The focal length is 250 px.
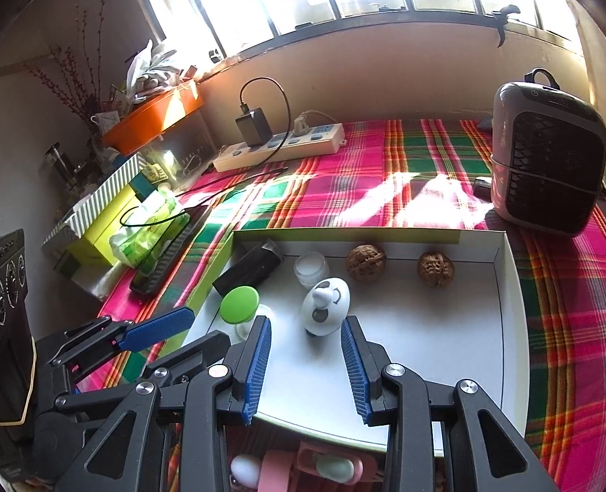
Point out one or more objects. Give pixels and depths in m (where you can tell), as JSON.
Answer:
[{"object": "shallow white box", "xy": [449, 345], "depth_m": 0.134}, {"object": "white panda-faced toy", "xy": [326, 306], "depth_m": 0.163}, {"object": "pink-grey heater", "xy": [550, 166]}, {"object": "small clear jar", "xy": [311, 267]}]

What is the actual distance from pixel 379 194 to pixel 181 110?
460 mm

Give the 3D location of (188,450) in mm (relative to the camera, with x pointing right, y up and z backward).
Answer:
(-28, -49, -40)

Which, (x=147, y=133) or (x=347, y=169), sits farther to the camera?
(x=147, y=133)

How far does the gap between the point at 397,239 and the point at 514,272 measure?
0.297 feet

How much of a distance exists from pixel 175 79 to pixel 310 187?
42.1cm

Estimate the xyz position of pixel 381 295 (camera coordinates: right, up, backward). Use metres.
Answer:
(0.058, -0.036, -0.178)

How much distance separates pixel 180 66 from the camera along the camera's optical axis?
1.291 ft

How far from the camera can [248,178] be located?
14.50 inches

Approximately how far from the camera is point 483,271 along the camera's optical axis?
158 mm

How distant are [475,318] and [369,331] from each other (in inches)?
3.05

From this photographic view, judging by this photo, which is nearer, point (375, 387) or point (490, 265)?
point (375, 387)

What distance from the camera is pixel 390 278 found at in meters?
0.184

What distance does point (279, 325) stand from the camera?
0.617 ft

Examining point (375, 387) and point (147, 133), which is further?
point (147, 133)

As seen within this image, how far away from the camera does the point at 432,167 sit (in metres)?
0.273

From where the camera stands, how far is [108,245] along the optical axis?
36.9 centimetres

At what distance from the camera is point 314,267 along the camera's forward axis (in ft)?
0.641
